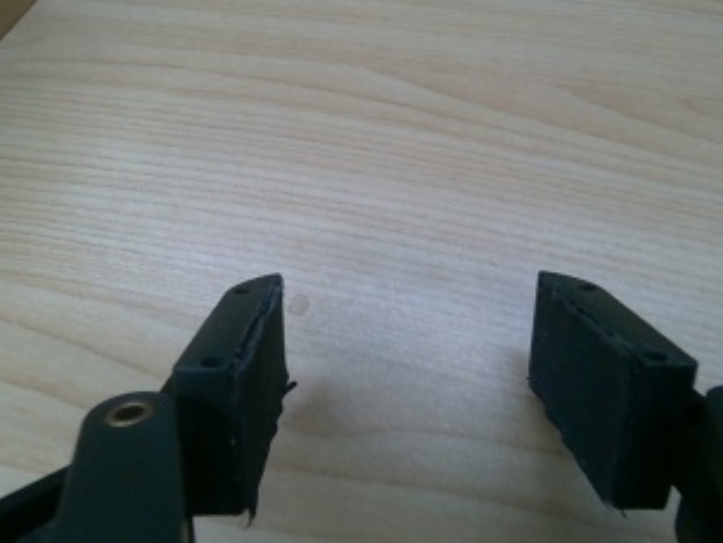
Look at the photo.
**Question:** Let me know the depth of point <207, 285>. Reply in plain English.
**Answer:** The distance between the lens and point <207, 285> is 13.1 cm.

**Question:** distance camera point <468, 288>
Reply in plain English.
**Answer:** From the viewpoint of this photo, point <468, 288> is 12.3 cm away.

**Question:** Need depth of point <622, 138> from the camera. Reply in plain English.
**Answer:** The distance between the lens and point <622, 138> is 14.1 cm.

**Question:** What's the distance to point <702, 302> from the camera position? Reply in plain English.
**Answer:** Measured from the camera, point <702, 302> is 11.5 cm away.

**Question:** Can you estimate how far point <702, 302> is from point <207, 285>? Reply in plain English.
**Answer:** The distance of point <207, 285> from point <702, 302> is about 11.8 cm.

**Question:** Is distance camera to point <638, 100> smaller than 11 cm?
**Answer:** no

